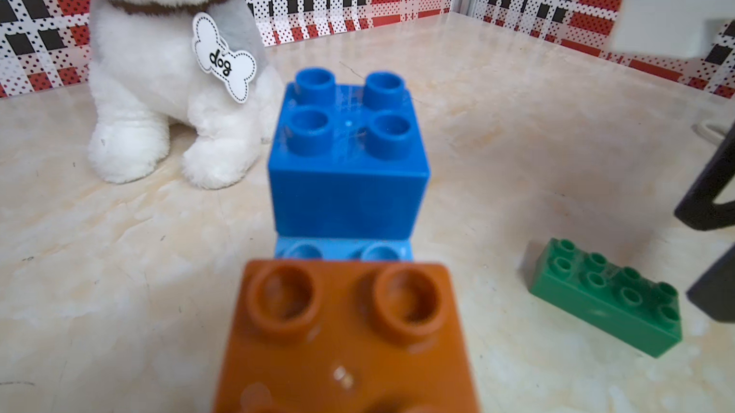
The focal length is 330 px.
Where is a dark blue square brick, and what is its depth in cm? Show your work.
Pixel: (349, 173)
Edge pixels: (271, 151), (425, 156)
Size in pixels = √((425 - 271)² + (156 - 151)²) = 154 px
Real size ≈ 2.9 cm
Distance = focal length · real size / size in pixels = 330 · 2.9 / 154 = 6.2 cm
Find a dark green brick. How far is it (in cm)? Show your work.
Pixel: (606, 294)
Edge pixels: (596, 326), (626, 267)
Size in pixels = √((626 - 596)² + (326 - 267)²) = 66 px
Real size ≈ 3.5 cm
Distance = focal length · real size / size in pixels = 330 · 3.5 / 66 = 17.5 cm
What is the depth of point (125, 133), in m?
0.244
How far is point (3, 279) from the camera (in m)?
0.190
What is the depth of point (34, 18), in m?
0.376
